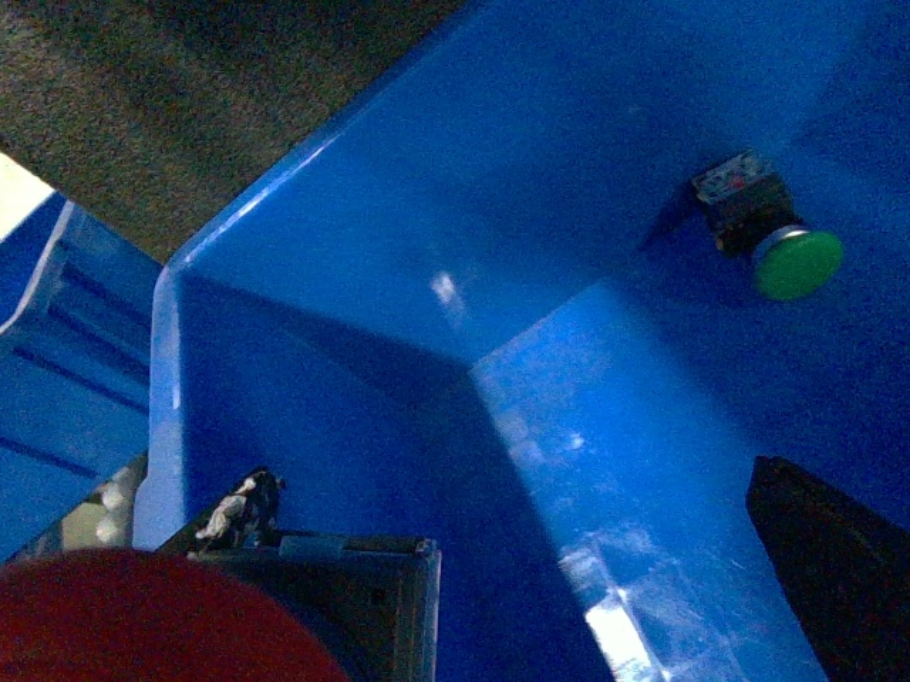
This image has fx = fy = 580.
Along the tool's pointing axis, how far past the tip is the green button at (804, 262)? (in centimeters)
Around 16 cm forward.

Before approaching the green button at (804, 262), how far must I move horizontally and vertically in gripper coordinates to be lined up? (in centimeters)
Go 14 cm to the right and 2 cm down.

